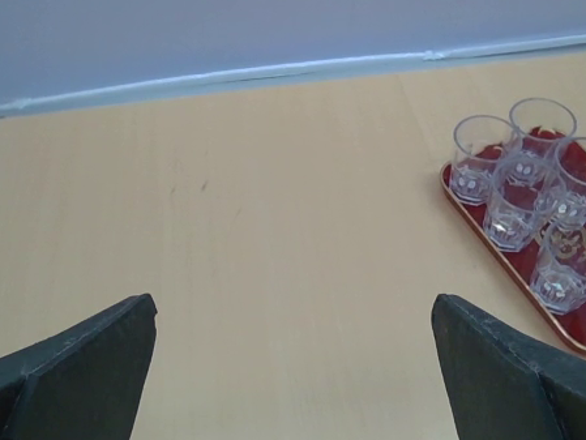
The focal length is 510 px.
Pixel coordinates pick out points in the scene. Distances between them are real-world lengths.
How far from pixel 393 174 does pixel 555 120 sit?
20.1cm

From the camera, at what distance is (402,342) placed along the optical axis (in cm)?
43.0

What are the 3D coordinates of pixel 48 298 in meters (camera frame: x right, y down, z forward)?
(-0.227, 0.073, 0.479)

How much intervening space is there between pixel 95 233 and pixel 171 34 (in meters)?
0.266

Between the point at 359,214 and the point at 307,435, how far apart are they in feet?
0.737

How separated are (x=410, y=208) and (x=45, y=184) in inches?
15.61

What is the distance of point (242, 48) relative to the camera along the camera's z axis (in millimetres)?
658

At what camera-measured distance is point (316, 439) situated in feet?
1.261

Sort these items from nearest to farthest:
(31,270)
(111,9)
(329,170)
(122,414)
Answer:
(122,414) → (31,270) → (329,170) → (111,9)

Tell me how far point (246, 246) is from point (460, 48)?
41.7 centimetres

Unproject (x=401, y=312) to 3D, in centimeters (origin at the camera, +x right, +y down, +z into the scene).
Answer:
(9.7, 8.3, 44.8)

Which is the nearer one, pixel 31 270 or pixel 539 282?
pixel 539 282

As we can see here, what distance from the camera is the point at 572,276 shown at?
0.446 meters

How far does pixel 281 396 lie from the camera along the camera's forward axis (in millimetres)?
408

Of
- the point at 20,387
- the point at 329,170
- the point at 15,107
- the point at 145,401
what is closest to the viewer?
the point at 20,387

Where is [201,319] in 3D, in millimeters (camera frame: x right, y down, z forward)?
(-81, 89, 455)

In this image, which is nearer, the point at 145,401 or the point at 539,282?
the point at 145,401

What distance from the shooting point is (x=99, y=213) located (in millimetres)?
541

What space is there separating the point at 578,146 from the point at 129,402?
55.1 centimetres

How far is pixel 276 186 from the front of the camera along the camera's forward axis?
550 millimetres

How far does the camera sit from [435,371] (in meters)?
0.412

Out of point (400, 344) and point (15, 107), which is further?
point (15, 107)

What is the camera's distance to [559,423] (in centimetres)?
7.3
